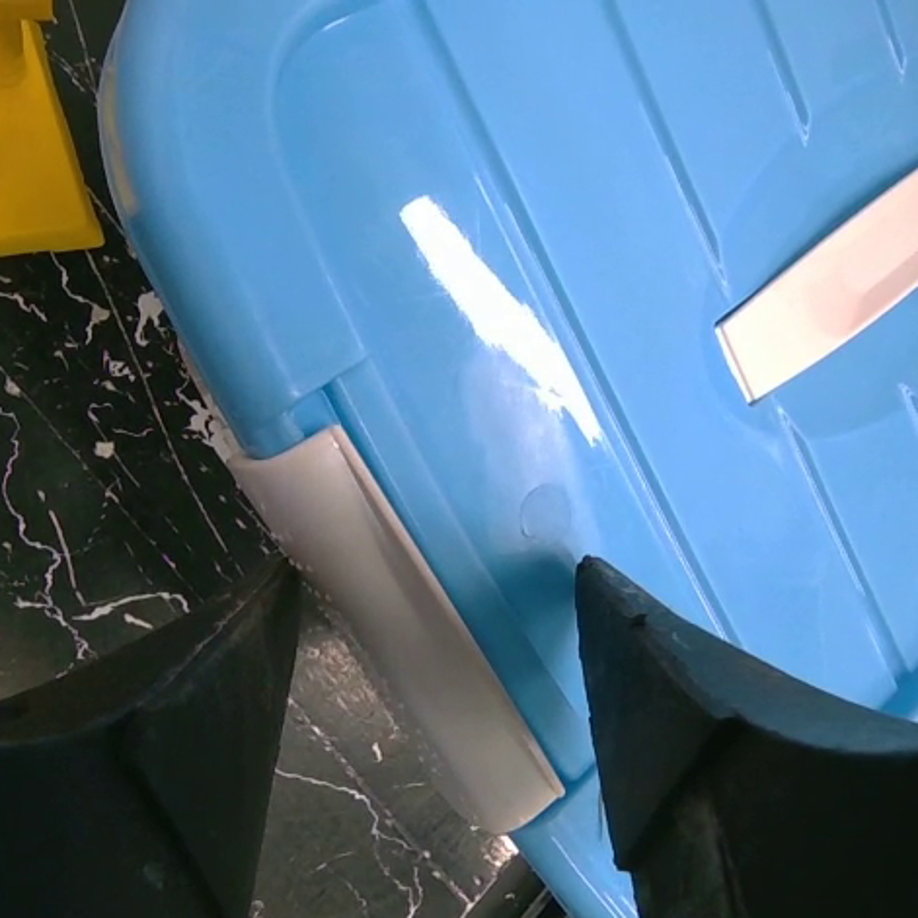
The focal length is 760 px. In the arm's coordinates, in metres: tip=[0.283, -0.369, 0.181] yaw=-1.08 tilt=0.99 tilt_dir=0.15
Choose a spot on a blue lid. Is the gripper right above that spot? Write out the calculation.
Blue lid: pixel (462, 232)
Going straight down, the gripper lands at: (435, 573)
Error right in the picture ≈ -0.001 m
Error up in the picture ≈ 0.064 m
Picture right, in the arm's axes = (cos(yaw), sin(yaw)) = (cos(-1.08), sin(-1.08)) = (0.471, -0.882)
Picture up, in the arm's axes = (-sin(yaw), cos(yaw)) = (0.882, 0.471)
Move = error right × picture right + error up × picture up = -0.001 × (0.471, -0.882) + 0.064 × (0.882, 0.471) = (0.056, 0.031) m
Target = tip + move = (0.283, -0.369) + (0.056, 0.031) = (0.339, -0.338) m
Length of the move = √(0.056² + 0.031²) = 0.064 m
Lined up (within 0.02 m)? 0.064 ≥ 0.02, so no
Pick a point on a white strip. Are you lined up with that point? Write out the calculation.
White strip: pixel (874, 262)
Going straight down, the gripper lands at: (435, 573)
Error right in the picture ≈ 0.112 m
Error up in the picture ≈ 0.075 m
Picture right, in the arm's axes = (cos(yaw), sin(yaw)) = (cos(-1.08), sin(-1.08)) = (0.471, -0.882)
Picture up, in the arm's axes = (-sin(yaw), cos(yaw)) = (0.882, 0.471)
Move = error right × picture right + error up × picture up = 0.112 × (0.471, -0.882) + 0.075 × (0.882, 0.471) = (0.119, -0.063) m
Target = tip + move = (0.283, -0.369) + (0.119, -0.063) = (0.402, -0.432) m
Length of the move = √(0.119² + (-0.063)²) = 0.135 m
Lined up (within 0.02 m)? 0.135 ≥ 0.02, so no
